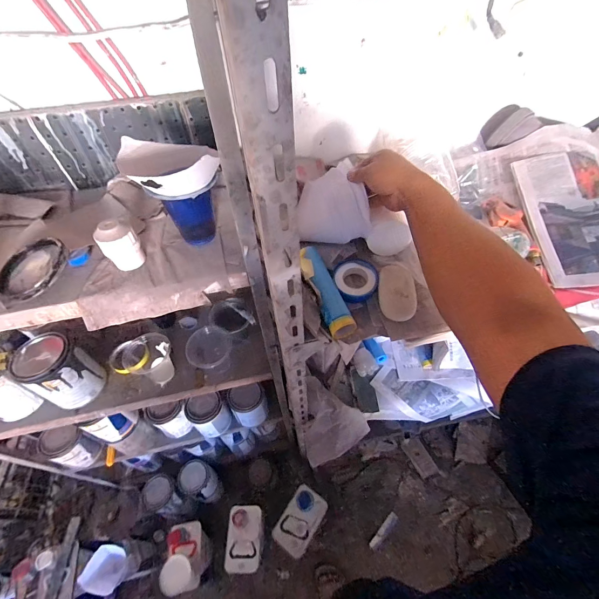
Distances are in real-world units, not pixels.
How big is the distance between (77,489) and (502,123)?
1959 mm

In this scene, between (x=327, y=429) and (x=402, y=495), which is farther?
(x=402, y=495)

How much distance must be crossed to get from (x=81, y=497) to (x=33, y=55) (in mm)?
1596

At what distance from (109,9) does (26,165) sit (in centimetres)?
28.6

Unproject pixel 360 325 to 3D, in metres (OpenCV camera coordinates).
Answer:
(0.095, 0.041, 0.473)

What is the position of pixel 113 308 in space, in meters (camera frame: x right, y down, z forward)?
(-0.252, 0.012, 0.409)

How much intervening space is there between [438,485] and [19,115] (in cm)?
167.7

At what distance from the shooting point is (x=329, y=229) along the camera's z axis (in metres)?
0.50

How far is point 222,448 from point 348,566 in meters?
0.63

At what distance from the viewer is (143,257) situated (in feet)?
1.43

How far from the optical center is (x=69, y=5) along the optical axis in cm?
40.4

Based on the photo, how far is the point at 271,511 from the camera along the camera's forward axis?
124.7 cm

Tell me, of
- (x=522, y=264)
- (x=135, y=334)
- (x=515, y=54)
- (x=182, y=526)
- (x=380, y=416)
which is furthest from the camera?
(x=182, y=526)

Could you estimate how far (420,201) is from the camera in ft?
1.28

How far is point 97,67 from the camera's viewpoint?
456mm

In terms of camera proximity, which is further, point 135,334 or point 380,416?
point 380,416

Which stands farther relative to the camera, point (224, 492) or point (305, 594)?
point (224, 492)

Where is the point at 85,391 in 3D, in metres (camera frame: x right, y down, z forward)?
(-0.452, 0.195, 0.640)

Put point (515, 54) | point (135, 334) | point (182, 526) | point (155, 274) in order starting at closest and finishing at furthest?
point (155, 274) < point (515, 54) < point (135, 334) < point (182, 526)

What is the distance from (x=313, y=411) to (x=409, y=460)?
0.83 meters

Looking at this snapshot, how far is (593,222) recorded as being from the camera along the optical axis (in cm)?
50.9

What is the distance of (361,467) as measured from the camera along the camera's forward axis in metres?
1.30

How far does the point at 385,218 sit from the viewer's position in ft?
1.63
